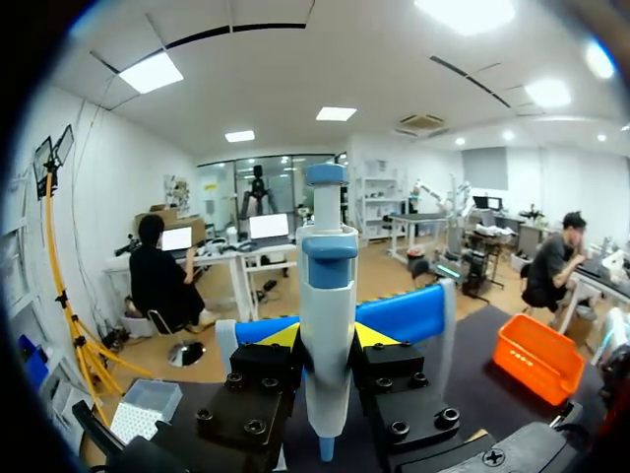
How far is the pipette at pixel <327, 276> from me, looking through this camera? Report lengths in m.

0.08

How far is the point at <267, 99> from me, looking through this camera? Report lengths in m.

2.42

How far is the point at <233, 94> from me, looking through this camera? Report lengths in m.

2.06

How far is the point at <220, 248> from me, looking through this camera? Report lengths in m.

1.57

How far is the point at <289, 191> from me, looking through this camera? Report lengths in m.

5.60

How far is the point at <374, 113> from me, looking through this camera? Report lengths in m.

3.14

